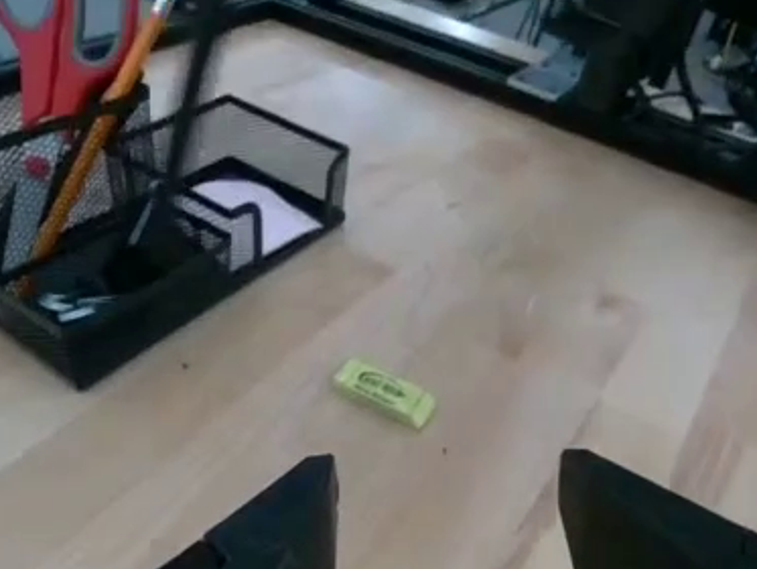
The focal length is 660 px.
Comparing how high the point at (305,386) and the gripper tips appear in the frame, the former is higher.
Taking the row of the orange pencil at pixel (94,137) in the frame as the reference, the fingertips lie below it.
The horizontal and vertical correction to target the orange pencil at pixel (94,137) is 5.8 inches left and 1.9 inches up.
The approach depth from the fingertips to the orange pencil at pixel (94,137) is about 9.1 inches.
